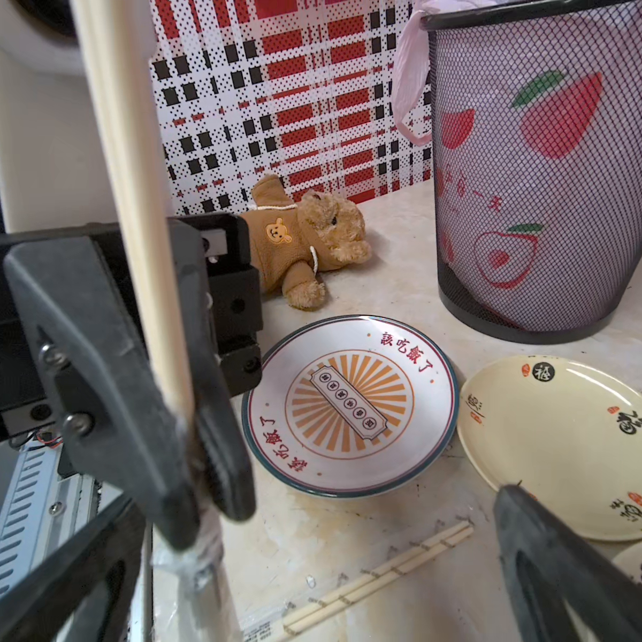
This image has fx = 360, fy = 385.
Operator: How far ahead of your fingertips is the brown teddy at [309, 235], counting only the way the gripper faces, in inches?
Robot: Around 16.9 in.
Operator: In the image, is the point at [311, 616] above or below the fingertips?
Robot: Below.
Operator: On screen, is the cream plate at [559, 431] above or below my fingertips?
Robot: Above.
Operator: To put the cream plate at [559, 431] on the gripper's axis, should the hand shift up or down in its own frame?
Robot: Down.
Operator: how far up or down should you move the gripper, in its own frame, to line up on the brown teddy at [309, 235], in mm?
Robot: Down: 41 mm.
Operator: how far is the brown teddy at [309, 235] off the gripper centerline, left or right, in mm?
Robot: Left: 11 mm.
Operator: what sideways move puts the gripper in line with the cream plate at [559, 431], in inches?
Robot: Right: 7.8 in.
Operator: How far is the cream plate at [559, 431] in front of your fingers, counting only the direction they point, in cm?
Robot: Around 16.4 cm.
